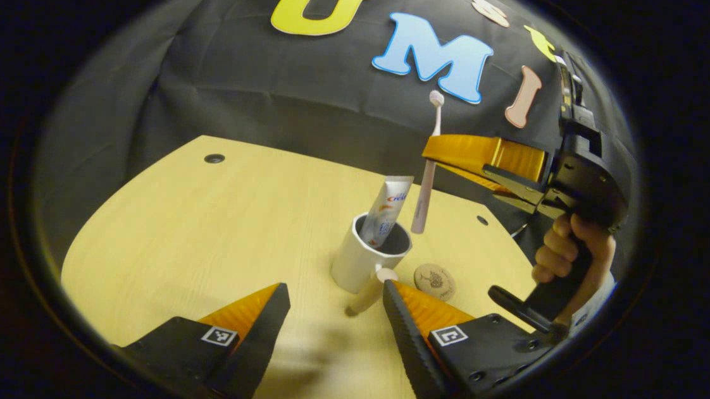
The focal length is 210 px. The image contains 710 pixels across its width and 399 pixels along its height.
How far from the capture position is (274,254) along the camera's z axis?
28.6 centimetres

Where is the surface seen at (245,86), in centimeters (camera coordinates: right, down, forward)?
(-34.8, -41.9, 49.1)

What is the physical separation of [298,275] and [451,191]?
694 mm

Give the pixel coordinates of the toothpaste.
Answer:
[388, 212]

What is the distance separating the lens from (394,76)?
0.508 metres

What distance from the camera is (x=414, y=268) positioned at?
0.363m

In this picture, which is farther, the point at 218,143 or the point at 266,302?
the point at 218,143

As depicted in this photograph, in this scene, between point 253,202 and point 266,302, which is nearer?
point 266,302

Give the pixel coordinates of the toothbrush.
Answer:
(426, 174)

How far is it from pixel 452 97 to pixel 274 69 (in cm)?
58.6

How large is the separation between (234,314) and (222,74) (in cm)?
76.0

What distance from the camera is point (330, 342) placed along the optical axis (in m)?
0.194

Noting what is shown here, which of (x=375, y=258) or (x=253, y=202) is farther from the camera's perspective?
(x=253, y=202)

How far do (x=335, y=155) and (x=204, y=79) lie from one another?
23.32 inches

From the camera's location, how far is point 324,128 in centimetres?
60.1

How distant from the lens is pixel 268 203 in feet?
1.255

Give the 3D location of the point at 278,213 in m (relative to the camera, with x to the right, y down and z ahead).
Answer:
(-0.146, 0.031, 0.368)

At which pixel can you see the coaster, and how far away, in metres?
(435,281), 0.341 metres

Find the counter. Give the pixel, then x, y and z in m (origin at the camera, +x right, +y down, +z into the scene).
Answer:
(186,230), at (-0.274, 0.060, 0.245)

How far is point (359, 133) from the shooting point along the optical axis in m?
0.615

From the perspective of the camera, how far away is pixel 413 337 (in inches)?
2.90

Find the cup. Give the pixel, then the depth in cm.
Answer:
(370, 251), 22.0 cm
